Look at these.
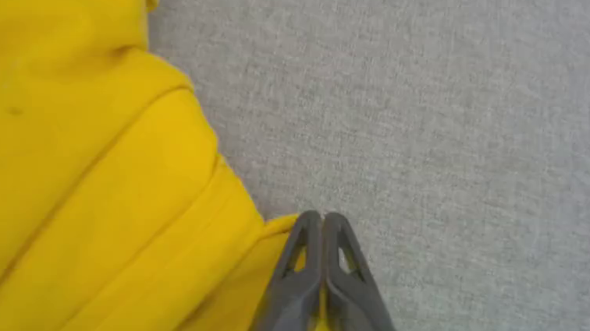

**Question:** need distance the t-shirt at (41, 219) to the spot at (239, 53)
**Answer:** 80 millimetres

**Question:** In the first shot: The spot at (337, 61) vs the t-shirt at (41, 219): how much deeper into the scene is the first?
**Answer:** 55 millimetres

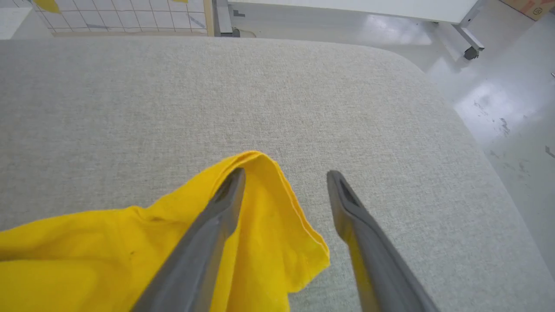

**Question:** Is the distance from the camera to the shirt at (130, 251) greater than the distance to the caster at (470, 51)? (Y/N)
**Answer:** N

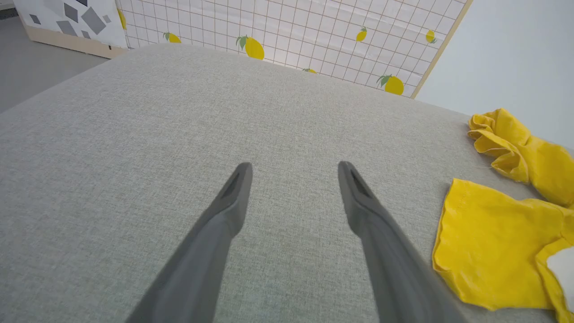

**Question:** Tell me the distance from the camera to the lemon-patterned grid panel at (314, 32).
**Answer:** 789 millimetres

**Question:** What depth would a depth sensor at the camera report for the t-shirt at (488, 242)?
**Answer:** 177 millimetres

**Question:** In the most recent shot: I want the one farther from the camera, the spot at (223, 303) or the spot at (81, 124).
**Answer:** The spot at (81, 124)

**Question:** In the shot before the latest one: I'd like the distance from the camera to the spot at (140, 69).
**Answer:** 184 millimetres

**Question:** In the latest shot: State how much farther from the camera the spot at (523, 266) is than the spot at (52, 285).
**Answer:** 49 millimetres

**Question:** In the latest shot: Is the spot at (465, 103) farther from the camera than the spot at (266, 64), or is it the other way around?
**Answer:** The spot at (465, 103)

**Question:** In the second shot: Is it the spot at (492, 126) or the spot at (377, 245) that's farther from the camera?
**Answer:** The spot at (492, 126)

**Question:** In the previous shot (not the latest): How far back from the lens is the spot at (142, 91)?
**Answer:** 171 millimetres

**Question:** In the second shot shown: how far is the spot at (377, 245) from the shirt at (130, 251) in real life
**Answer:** 129 millimetres

